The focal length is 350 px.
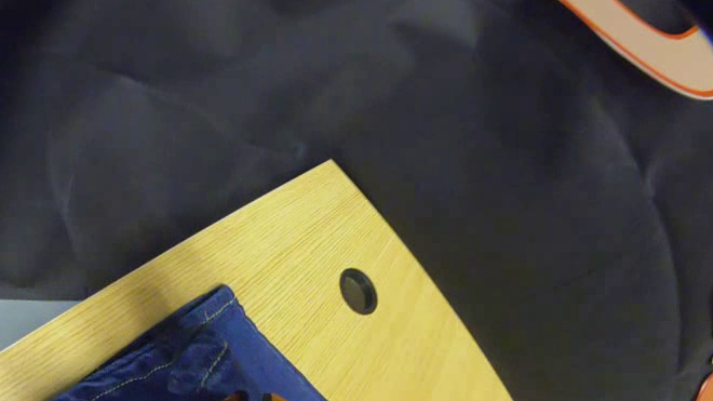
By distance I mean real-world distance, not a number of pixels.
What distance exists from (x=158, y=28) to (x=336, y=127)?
29.1cm

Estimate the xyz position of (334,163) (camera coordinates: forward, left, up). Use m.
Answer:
(0.516, 0.031, 0.062)

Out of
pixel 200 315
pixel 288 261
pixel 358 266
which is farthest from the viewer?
pixel 358 266

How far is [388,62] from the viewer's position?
383 mm

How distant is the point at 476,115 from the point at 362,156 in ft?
0.558

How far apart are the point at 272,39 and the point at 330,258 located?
327 millimetres

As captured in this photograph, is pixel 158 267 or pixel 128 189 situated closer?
pixel 158 267

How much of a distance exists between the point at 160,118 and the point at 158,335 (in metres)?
0.391

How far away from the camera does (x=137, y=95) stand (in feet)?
1.357

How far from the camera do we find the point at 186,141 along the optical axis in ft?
1.584

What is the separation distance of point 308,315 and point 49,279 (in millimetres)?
785

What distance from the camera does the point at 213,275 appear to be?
0.871ft

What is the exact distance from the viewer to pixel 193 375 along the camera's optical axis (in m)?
0.187

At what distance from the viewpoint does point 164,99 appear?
43.2 cm

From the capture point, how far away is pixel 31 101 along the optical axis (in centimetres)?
33.1

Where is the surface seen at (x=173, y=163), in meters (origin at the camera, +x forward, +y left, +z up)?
(0.499, 0.289, 0.076)

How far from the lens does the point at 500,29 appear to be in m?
0.308

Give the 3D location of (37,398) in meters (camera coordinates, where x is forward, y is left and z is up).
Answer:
(0.103, 0.179, -0.129)

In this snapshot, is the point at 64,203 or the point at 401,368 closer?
the point at 401,368

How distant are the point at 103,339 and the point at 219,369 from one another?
0.088 metres

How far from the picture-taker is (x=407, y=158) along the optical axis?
43.3 cm

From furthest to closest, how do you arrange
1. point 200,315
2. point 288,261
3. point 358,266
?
point 358,266
point 288,261
point 200,315
